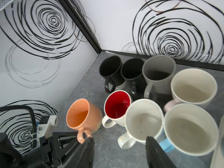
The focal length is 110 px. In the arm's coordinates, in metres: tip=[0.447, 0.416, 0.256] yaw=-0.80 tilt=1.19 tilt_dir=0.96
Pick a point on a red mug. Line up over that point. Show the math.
Red mug: pixel (115, 105)
Where the gripper would land: (158, 162)
Gap right in the image ~ -0.099 m
Gap up in the image ~ 0.145 m
Image right, in the arm's axes = (cos(yaw), sin(yaw)) = (cos(-0.80), sin(-0.80)) = (0.697, -0.717)
Image up, in the arm's axes = (-sin(yaw), cos(yaw)) = (0.717, 0.697)
Move = gap right * image right + gap up * image up = -0.099 * (0.697, -0.717) + 0.145 * (0.717, 0.697) = (0.035, 0.172) m
Goal = tip + move = (0.447, 0.416) + (0.035, 0.172) = (0.482, 0.588) m
Distance to move = sqrt(0.035**2 + 0.172**2) = 0.176 m
Lined up before the move (within 0.02 m)? 0.176 >= 0.02, so no
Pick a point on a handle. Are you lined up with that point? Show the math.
Handle: pixel (80, 136)
Where the gripper would land: (158, 162)
Gap right in the image ~ -0.190 m
Gap up in the image ~ 0.057 m
Image right, in the arm's axes = (cos(yaw), sin(yaw)) = (cos(-0.80), sin(-0.80)) = (0.697, -0.717)
Image up, in the arm's axes = (-sin(yaw), cos(yaw)) = (0.717, 0.697)
Move = gap right * image right + gap up * image up = -0.190 * (0.697, -0.717) + 0.057 * (0.717, 0.697) = (-0.092, 0.176) m
Goal = tip + move = (0.447, 0.416) + (-0.092, 0.176) = (0.355, 0.592) m
Distance to move = sqrt((-0.092)**2 + 0.176**2) = 0.199 m
Lined up (within 0.02 m)? 0.199 >= 0.02, so no
